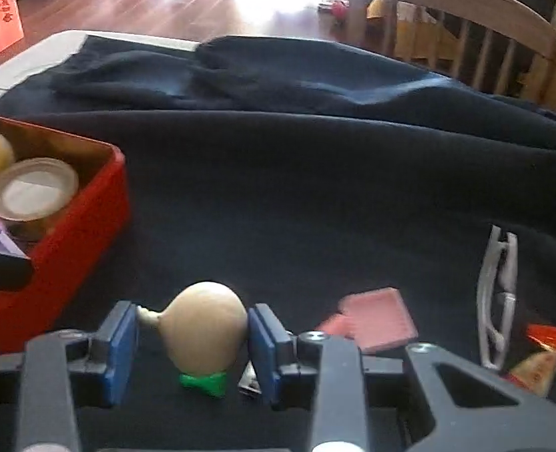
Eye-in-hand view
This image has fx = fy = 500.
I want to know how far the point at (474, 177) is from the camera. The depth is 40.3 centimetres.
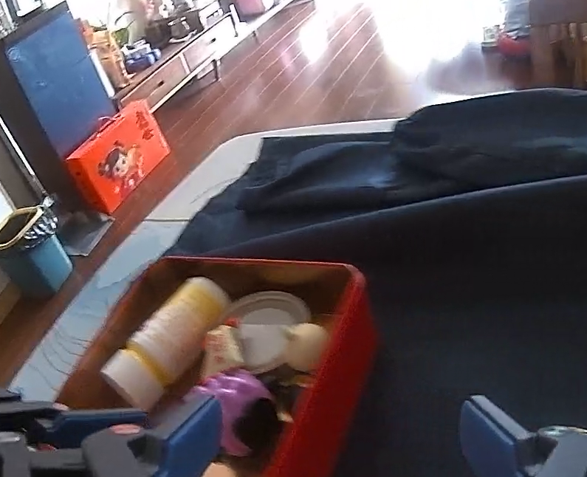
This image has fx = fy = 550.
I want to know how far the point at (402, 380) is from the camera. The depth is 34.9 centimetres.
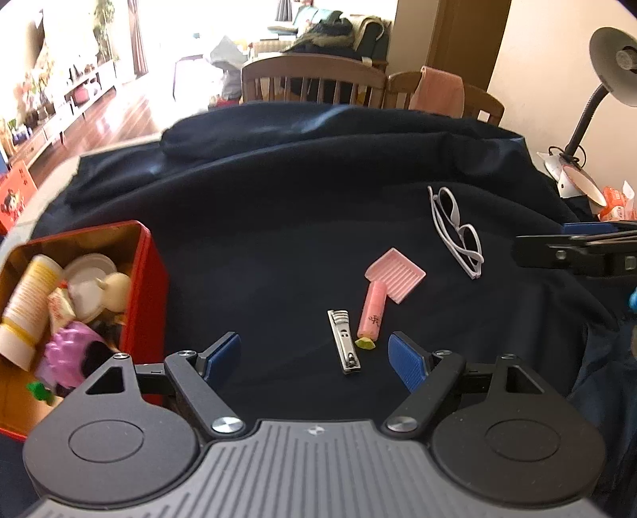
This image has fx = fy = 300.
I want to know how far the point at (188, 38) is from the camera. The depth is 290.5 centimetres.
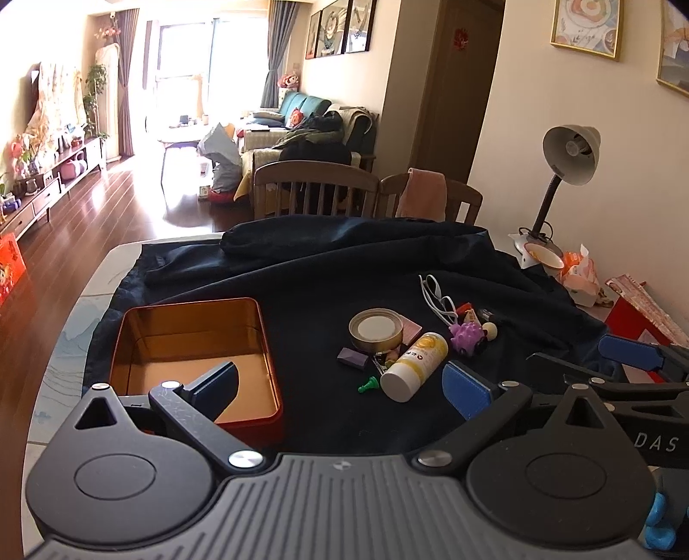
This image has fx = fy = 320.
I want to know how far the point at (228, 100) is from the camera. The depth is 391.7 centimetres.
